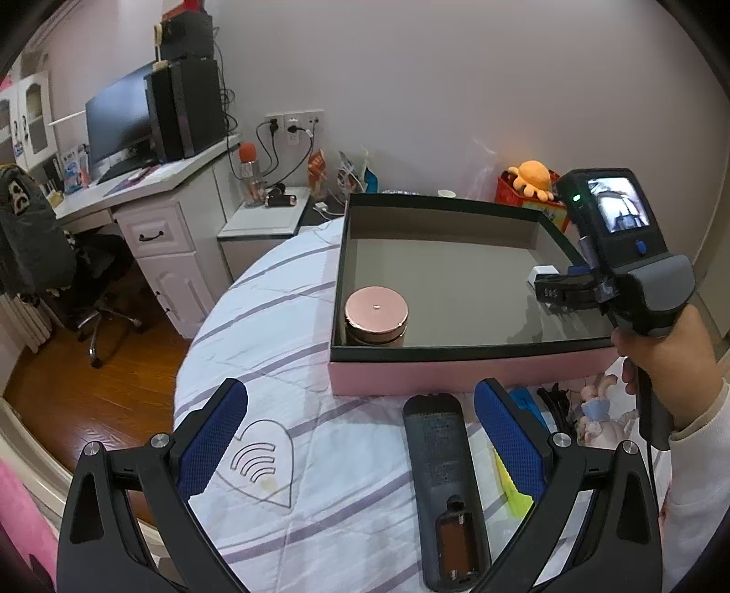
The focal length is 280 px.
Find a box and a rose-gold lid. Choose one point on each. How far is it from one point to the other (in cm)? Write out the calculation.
Box: pixel (465, 360), depth: about 17.3 cm
Rose-gold lid: pixel (376, 314), depth: about 19.0 cm
Offset across the image: about 6.5 cm
Depth offset = 19.0 - 17.3 = 1.7 cm
Total distance = sqrt(offset across the image^2 + depth offset^2) = sqrt(6.5^2 + 1.7^2) = 6.7 cm
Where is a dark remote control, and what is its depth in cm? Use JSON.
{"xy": [442, 492], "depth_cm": 13.8}
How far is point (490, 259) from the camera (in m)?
0.324
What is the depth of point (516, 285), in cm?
29.0
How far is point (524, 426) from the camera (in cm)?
7.1
